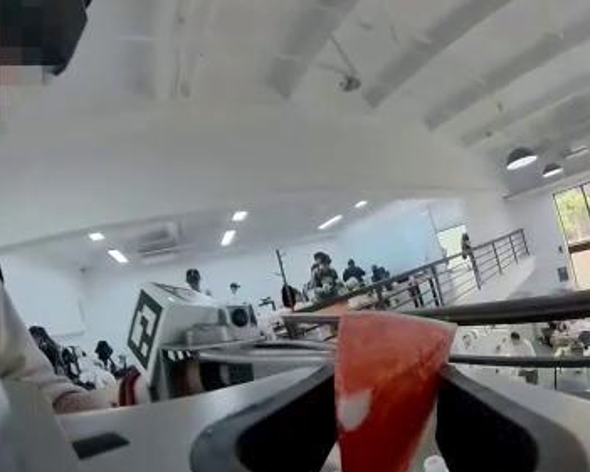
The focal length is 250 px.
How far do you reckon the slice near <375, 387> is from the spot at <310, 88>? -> around 10.2 feet
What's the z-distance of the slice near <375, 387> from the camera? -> around 0.2 feet
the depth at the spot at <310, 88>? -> around 8.8 feet
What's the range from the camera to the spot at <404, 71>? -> around 8.3 feet
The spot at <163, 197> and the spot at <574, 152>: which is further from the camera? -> the spot at <574, 152>
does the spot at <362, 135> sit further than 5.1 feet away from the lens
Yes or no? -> yes
